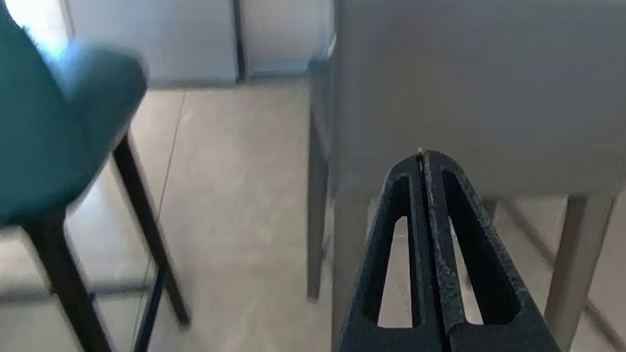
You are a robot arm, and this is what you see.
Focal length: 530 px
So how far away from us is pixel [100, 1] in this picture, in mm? 2249 mm
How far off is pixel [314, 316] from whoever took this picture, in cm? 124.1 cm
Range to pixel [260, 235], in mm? 1513 mm
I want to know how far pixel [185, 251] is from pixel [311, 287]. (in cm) 38.8 cm
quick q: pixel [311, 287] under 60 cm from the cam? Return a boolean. False
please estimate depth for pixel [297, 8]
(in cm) 244.3 cm
